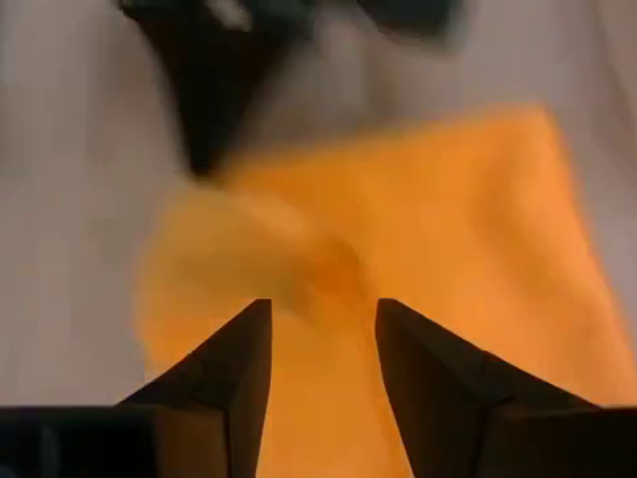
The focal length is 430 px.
Prompt: How much more distant than the point at (396, 397) is the point at (512, 167)? Give it in centimetres.
Response: 12.7 centimetres

Prompt: Is distance camera to the point at (137, 381) smaller than 40 centimetres? Return a boolean.
Response: True

Prompt: Which one is closer up, the point at (77, 369) or the point at (536, 282)?
Response: The point at (77, 369)

Prompt: What is the true 3D distance from the point at (132, 304) to the point at (137, 381)? Give it in centimetres.
Response: 3.3 centimetres

Prompt: I'd like the distance from the camera to the point at (132, 304). Give it in centimetres.
Response: 18.8 centimetres

Prompt: Camera distance of the point at (324, 243)? Give it in centimetres.
Response: 20.3 centimetres

